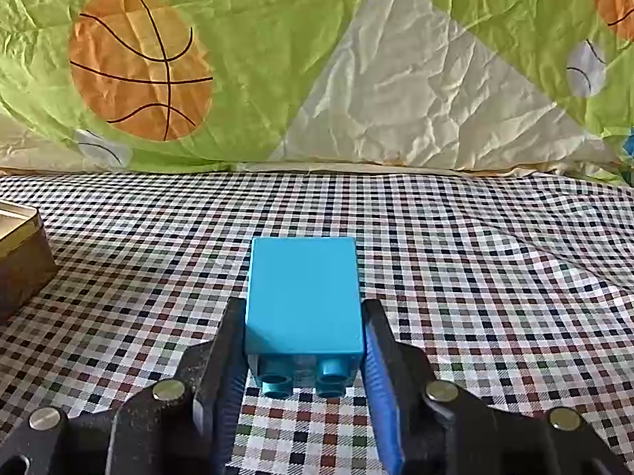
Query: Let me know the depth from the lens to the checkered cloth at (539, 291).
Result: Estimated at 262 mm.
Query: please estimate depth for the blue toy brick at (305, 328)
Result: 106 mm.
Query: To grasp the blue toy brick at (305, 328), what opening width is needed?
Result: 31 mm wide.
